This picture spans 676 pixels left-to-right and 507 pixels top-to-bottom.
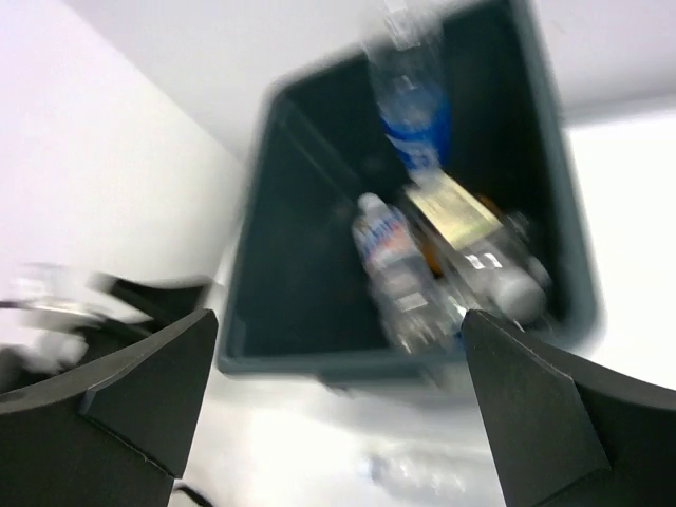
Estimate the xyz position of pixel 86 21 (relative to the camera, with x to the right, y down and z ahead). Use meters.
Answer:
(-0.483, -0.441, 0.764)

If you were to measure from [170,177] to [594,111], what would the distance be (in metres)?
0.84

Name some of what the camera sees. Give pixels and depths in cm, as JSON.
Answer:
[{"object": "bin", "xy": [307, 265], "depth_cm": 45.3}]

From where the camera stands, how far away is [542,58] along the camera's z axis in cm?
29.2

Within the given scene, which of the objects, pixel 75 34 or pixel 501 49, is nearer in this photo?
pixel 501 49

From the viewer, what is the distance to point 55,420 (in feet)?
0.22

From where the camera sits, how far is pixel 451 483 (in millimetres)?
503

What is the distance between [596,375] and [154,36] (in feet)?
2.91

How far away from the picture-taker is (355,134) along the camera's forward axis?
0.50 metres

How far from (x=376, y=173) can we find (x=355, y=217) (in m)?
0.07

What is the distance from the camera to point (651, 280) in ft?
1.62

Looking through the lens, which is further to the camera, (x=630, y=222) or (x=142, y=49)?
(x=142, y=49)

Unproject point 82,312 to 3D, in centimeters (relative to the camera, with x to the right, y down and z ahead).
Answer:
(-25.0, 5.1, 39.1)

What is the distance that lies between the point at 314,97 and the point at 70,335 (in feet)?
1.11

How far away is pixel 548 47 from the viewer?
0.59 meters

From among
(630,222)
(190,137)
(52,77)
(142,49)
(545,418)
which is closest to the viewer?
(545,418)

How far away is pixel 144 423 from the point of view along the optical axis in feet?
0.31

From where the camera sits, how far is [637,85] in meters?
0.60
